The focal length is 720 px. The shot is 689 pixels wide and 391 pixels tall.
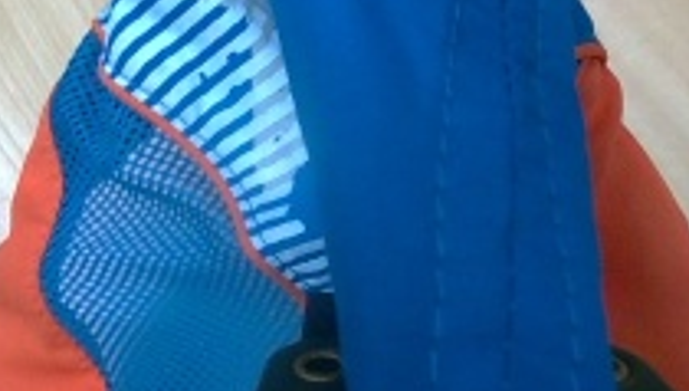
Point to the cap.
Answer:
[441, 159]

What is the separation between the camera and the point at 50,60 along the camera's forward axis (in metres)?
0.231

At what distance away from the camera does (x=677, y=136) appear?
0.721ft

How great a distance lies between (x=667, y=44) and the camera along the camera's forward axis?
0.229 m

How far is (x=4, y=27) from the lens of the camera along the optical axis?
235mm

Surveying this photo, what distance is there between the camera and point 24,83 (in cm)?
22.8
